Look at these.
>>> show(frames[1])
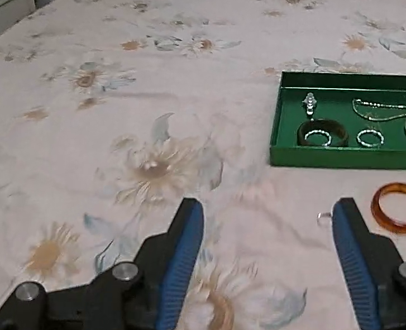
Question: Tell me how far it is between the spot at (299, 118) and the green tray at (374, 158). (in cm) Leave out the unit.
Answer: 15.3

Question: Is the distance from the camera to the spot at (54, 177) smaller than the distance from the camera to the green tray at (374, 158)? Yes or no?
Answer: No

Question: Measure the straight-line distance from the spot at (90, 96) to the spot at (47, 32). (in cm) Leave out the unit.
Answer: 65.0

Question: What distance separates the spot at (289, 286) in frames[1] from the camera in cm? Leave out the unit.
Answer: 31.7

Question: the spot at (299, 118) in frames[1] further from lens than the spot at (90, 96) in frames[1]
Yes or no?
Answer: No

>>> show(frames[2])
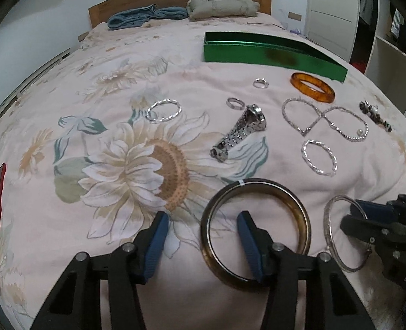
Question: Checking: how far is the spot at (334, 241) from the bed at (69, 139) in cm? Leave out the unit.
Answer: 26.2

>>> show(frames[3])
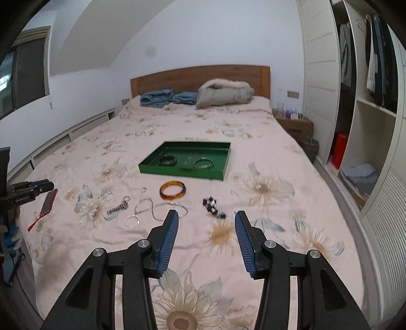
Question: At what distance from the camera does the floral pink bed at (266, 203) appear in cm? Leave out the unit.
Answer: 36.3

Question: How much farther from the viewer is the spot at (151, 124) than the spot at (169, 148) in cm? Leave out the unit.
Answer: 41.9

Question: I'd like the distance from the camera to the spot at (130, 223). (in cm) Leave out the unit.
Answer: 34.1

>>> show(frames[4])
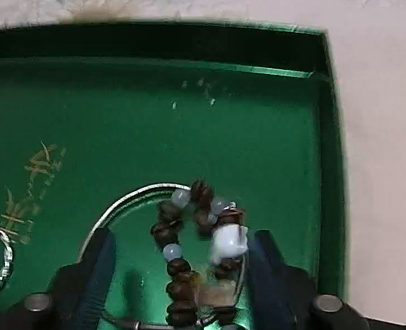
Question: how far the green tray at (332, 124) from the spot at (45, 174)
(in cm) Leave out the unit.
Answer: 14.6

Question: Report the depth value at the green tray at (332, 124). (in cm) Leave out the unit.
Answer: 14.9

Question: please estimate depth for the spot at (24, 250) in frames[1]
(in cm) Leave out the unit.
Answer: 38.3

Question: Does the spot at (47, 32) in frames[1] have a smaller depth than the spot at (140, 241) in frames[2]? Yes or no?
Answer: No

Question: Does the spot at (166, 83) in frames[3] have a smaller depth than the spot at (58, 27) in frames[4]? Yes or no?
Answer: No

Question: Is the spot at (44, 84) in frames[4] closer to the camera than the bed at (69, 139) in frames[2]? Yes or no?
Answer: No

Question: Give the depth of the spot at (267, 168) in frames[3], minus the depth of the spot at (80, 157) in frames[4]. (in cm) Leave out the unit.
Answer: 31.7

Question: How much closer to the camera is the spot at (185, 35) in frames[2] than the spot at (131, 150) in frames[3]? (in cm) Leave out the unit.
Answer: 25.6

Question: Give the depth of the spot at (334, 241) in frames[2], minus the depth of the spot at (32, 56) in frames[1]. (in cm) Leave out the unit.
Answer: -83.9

